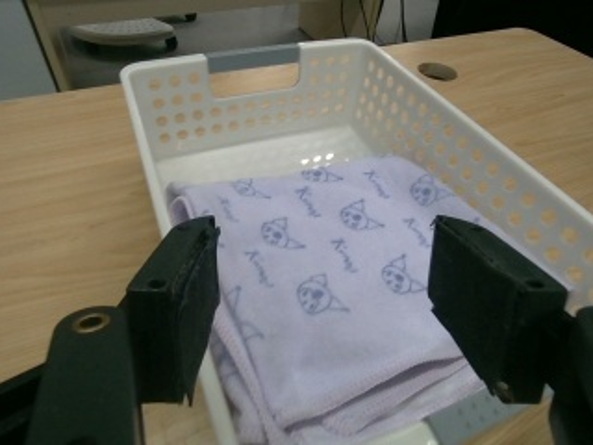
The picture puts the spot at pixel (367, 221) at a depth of 27.4 cm.
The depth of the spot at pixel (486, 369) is 7.9 cm.
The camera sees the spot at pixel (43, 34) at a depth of 114.6 cm.
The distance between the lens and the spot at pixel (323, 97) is 37.2 cm.
